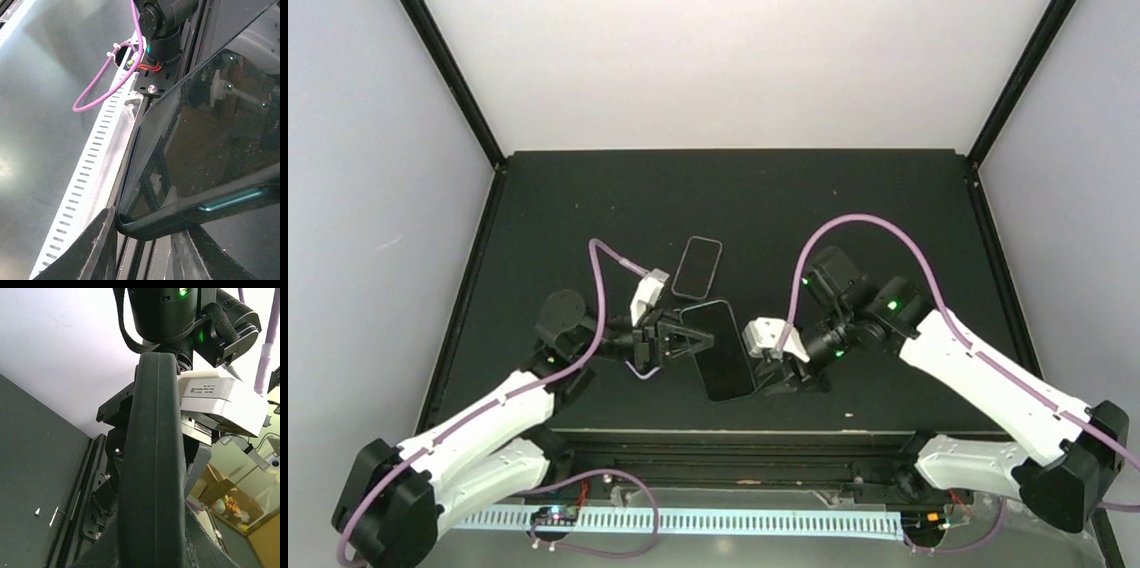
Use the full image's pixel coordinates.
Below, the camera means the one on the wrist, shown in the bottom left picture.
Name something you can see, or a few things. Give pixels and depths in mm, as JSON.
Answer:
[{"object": "phone case", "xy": [153, 462], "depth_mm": 62}]

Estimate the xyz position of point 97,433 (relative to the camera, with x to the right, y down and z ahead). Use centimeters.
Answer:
(-14.0, 1.9, 77.7)

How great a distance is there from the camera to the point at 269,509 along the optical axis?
3.273 m

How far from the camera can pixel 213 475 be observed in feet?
9.887

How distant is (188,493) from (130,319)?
582 millimetres

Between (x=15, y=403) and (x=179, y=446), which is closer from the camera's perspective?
(x=179, y=446)

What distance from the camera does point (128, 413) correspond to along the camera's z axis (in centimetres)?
18.1

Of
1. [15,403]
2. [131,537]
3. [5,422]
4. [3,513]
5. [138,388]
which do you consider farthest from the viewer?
[15,403]

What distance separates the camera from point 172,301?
17.0 cm

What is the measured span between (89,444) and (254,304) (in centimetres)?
62.4

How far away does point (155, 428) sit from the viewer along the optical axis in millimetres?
69

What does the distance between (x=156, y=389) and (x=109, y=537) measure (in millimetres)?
51

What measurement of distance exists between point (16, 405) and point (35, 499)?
0.894ft

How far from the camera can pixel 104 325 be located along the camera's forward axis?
0.648 metres

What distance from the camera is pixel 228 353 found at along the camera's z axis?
0.760 ft

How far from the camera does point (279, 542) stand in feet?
9.617

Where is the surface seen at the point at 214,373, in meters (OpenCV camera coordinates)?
(0.044, -0.032, 0.132)

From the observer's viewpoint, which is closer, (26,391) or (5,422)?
(5,422)
